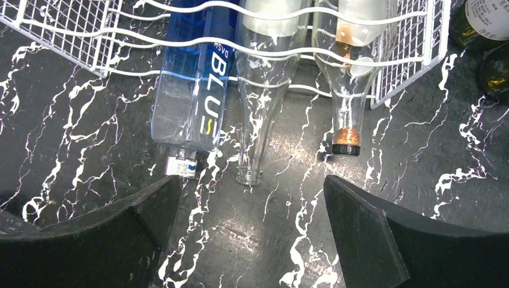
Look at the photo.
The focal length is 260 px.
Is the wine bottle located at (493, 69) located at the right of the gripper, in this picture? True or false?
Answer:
True.
